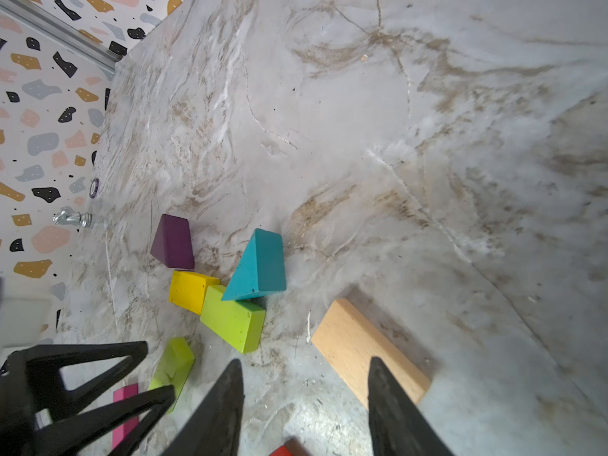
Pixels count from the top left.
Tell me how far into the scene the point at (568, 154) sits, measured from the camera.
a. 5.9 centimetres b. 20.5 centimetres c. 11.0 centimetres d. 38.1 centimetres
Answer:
c
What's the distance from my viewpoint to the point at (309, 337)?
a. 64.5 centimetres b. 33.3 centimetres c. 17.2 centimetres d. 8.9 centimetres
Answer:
c
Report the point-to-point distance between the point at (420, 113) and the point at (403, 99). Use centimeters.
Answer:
1.6 centimetres
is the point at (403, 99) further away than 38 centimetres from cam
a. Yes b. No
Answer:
b
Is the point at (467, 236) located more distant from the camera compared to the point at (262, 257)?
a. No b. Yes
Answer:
a
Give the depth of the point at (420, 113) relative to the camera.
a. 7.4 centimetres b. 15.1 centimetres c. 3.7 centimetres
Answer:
b
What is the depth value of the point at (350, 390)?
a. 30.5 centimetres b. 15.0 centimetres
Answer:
b
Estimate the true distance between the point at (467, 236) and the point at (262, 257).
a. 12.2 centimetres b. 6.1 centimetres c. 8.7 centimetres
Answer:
a
